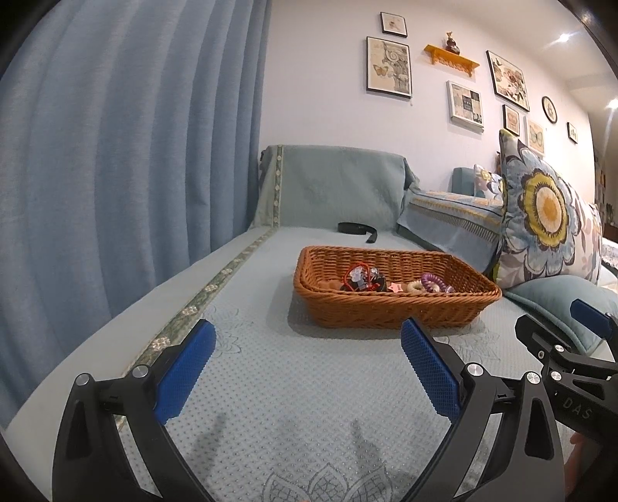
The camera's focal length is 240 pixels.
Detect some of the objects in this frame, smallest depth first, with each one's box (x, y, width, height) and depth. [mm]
1. brown wicker basket: [294, 246, 207, 83], 264 mm
2. purple beaded bracelet: [420, 273, 35, 20], 322 mm
3. beige hair tie: [406, 280, 20, 14], 362 mm
4. floral throw pillow: [474, 165, 29, 38], 1036 mm
5. black strap: [338, 222, 39, 21], 1096 mm
6. framed picture: [367, 37, 45, 61], 1125 mm
7. framed picture: [447, 81, 37, 51], 1147 mm

